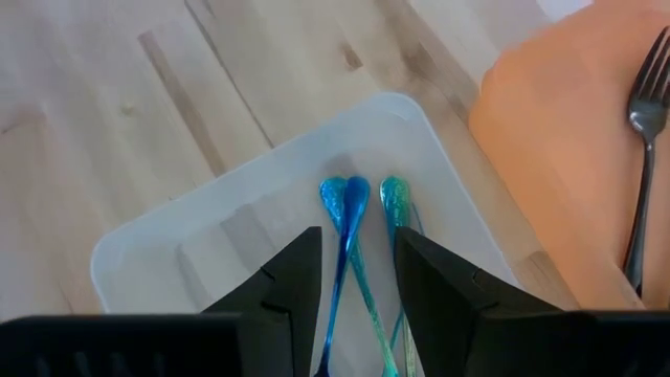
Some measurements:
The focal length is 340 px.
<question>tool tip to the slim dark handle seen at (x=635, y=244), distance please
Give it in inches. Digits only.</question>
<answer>8.5</answer>
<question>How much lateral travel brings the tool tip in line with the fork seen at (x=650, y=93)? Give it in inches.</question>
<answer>right 8.0</answer>
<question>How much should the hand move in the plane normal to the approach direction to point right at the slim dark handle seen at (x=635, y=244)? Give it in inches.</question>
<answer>right 7.3 and down 2.2</answer>
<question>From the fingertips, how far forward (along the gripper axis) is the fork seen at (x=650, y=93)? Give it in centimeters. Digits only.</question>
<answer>14.0</answer>
